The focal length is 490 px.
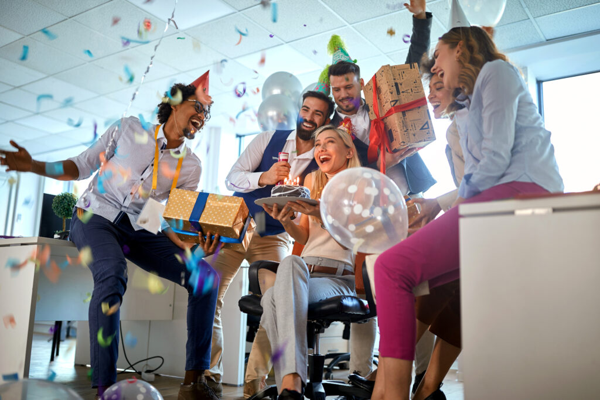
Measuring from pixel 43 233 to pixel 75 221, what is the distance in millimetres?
1056

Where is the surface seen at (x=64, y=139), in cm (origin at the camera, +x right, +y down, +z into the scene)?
(-327, -85, 685)

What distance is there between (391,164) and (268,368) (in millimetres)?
1143

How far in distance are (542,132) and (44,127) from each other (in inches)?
260

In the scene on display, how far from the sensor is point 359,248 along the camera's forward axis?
135 centimetres

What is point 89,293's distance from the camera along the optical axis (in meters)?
2.61

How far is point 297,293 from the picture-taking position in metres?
1.60

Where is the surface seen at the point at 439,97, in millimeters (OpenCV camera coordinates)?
(423, -312, 1500)

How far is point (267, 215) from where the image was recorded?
228 cm

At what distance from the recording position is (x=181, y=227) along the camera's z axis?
5.97 feet

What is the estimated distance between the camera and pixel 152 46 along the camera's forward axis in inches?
169

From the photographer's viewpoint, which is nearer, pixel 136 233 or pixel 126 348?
pixel 136 233

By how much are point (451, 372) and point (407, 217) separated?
8.21 feet

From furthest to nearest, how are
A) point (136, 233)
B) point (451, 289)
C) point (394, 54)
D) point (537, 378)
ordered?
1. point (394, 54)
2. point (136, 233)
3. point (451, 289)
4. point (537, 378)

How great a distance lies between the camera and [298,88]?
3.21m

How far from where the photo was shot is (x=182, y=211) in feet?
5.83

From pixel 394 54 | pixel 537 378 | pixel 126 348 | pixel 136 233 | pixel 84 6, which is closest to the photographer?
pixel 537 378

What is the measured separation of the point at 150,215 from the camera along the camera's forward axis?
193 centimetres

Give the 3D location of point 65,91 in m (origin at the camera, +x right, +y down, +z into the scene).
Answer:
(-2.51, -1.16, 5.27)

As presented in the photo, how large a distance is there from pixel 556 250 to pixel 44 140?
740 centimetres

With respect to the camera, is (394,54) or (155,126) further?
(394,54)

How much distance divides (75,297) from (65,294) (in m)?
0.06

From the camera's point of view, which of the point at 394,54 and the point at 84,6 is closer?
the point at 84,6
